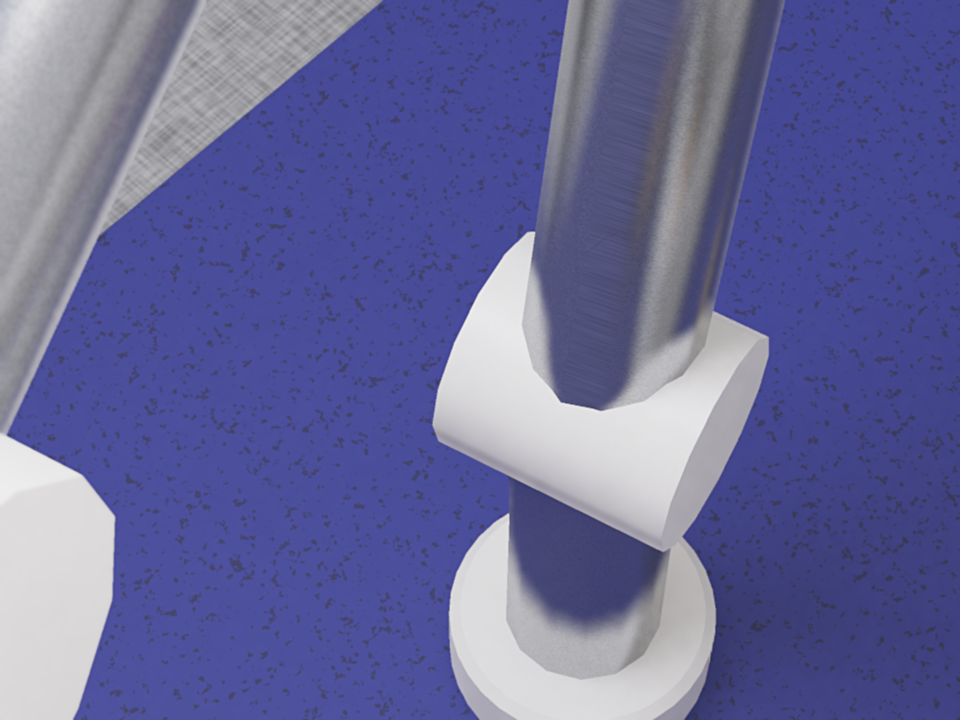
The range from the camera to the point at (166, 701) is 103.5 cm.
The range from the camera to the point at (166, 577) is 106.1 cm.
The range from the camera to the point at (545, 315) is 82.3 cm.
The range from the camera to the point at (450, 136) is 116.6 cm.
